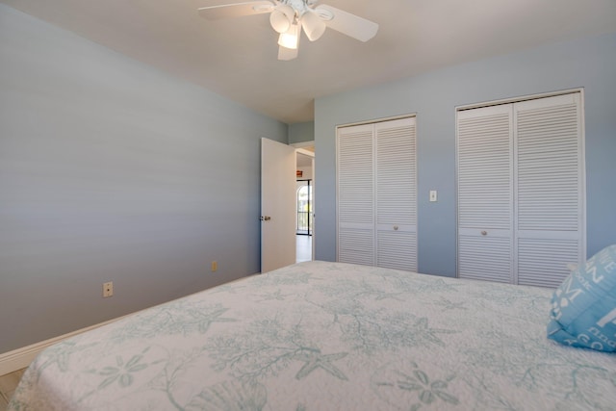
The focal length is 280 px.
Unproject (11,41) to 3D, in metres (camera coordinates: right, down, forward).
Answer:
(-1.94, -1.07, 1.84)

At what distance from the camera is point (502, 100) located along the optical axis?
2.49 metres

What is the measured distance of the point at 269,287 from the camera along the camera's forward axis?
142 centimetres

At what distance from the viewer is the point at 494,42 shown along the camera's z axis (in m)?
2.26

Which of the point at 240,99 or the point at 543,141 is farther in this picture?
the point at 240,99

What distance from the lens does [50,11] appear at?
1870 mm

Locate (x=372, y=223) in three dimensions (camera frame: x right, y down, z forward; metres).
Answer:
(0.71, 0.20, 3.13)

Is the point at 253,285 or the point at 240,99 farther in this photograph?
the point at 240,99

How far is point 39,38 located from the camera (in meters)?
1.96

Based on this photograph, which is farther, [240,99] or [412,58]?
[240,99]

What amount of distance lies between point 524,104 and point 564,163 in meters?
0.59

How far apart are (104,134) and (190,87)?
1.04 m

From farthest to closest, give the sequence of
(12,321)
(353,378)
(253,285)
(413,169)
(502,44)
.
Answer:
(413,169) → (502,44) → (12,321) → (253,285) → (353,378)

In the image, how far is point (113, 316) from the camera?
2.34 metres

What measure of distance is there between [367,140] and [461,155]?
0.97 m

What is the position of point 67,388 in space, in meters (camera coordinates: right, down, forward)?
(-0.57, 0.44, 0.67)

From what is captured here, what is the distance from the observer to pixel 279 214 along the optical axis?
4.03 metres

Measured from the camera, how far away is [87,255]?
218 centimetres

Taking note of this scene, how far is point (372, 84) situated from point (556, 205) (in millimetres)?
2014

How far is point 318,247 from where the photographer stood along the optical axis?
3406mm

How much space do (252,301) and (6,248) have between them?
180 centimetres

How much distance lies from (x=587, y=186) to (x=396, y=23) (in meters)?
1.94

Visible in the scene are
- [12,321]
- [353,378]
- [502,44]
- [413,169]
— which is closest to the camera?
[353,378]
